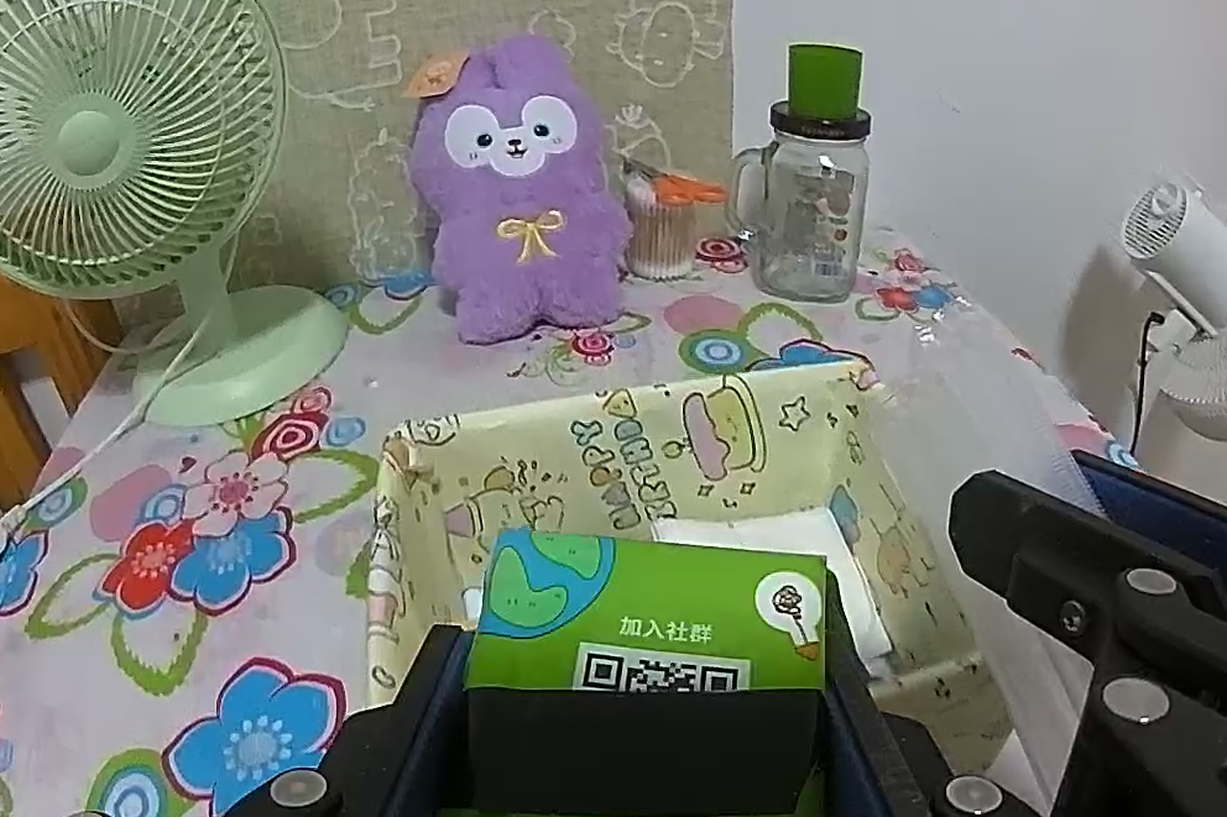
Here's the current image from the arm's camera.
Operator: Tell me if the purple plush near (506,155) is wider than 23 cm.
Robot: No.
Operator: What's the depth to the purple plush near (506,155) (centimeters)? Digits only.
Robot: 48
